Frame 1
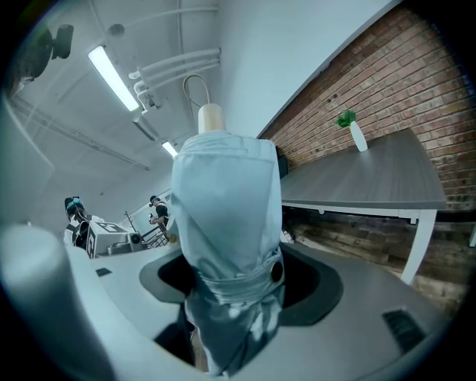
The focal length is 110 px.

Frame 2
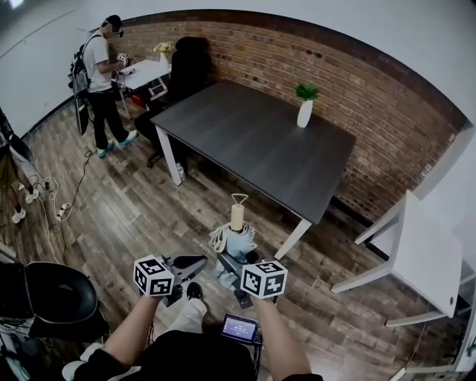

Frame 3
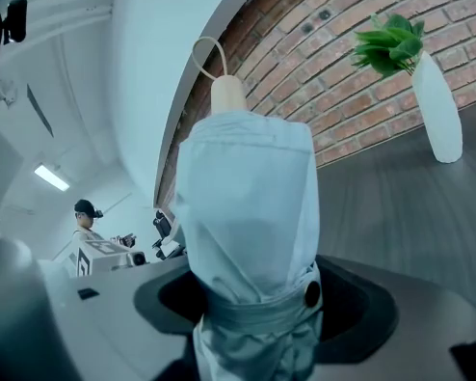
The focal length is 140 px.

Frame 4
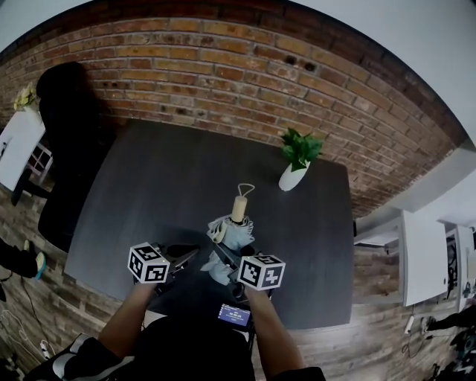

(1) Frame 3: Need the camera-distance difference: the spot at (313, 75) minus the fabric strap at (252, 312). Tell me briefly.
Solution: About 296mm further away.
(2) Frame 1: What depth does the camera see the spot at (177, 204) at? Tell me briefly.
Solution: The depth is 74mm.
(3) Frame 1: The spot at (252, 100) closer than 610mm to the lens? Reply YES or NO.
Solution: NO
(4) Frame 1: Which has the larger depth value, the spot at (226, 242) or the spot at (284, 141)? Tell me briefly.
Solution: The spot at (284, 141), I'd say.
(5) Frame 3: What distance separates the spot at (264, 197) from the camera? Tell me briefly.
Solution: It's 61mm away.
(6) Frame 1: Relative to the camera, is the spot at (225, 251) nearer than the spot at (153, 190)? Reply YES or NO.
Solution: YES
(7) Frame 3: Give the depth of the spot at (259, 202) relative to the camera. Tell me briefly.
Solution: 60mm.
